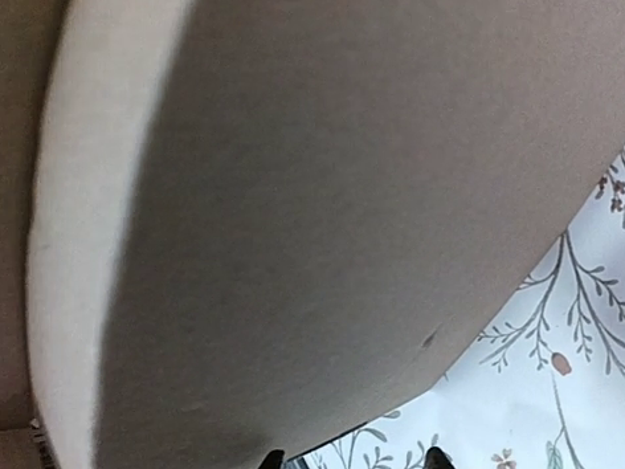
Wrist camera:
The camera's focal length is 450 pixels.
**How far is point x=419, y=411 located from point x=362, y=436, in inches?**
About 1.5 in apart.

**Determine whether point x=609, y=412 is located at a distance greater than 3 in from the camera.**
Yes

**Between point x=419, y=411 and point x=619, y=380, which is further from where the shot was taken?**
Probably point x=419, y=411.

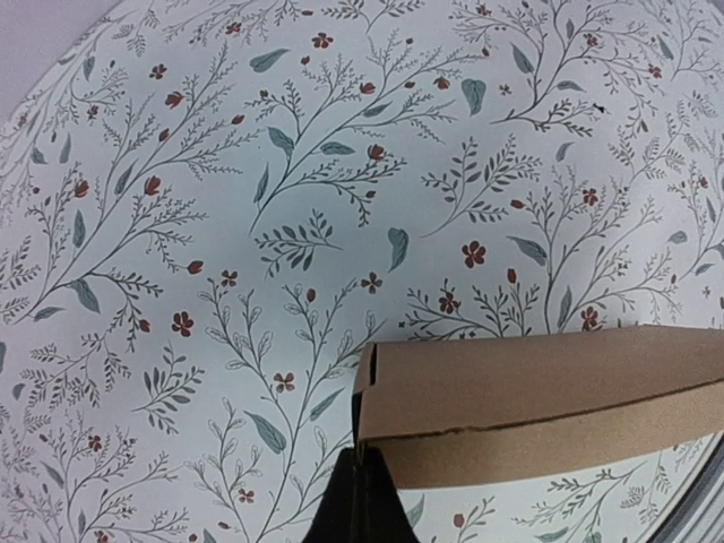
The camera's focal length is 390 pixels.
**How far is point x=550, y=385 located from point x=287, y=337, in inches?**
About 6.3 in apart.

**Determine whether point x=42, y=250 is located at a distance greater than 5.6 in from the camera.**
Yes

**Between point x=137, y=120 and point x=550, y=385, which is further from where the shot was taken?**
Probably point x=137, y=120.

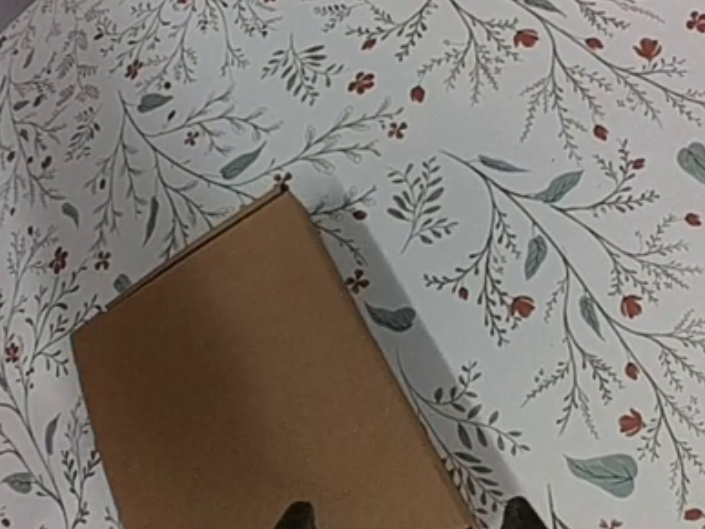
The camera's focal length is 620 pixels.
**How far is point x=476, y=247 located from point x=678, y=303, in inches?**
About 4.2 in apart.

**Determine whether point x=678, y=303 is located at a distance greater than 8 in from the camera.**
Yes

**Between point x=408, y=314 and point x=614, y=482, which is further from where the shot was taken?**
Probably point x=408, y=314.

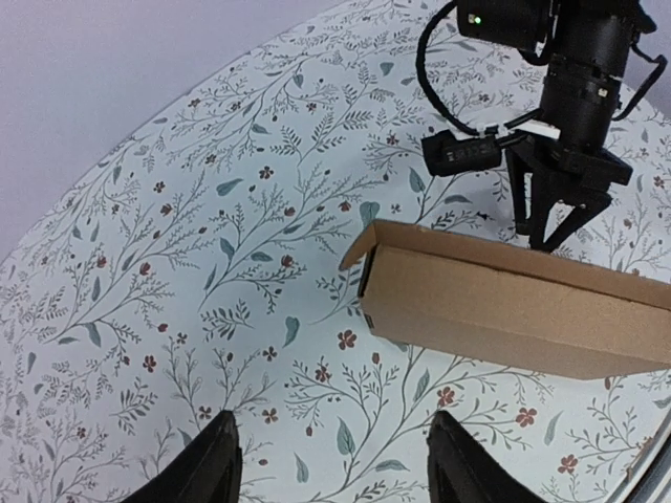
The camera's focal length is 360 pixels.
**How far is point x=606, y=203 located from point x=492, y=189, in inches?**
About 5.3 in apart.

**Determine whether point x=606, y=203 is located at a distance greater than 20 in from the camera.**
No

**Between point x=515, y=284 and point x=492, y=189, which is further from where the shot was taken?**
Probably point x=492, y=189.

